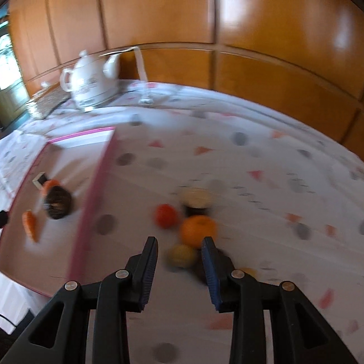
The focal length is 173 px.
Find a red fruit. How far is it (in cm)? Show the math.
Pixel: (165, 215)
Edge pixels: (162, 204), (169, 228)
Apparent size = √((169 − 162)² + (228 − 204)²) = 25 px
Real size ≈ 3.1 cm
Depth = focal length × real size ÷ apparent size = 173 × 3.1 ÷ 25 = 21.5 cm
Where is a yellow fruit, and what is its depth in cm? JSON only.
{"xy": [181, 255], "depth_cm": 16.9}
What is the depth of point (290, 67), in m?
0.24
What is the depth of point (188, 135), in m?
0.31
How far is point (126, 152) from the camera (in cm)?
28.8
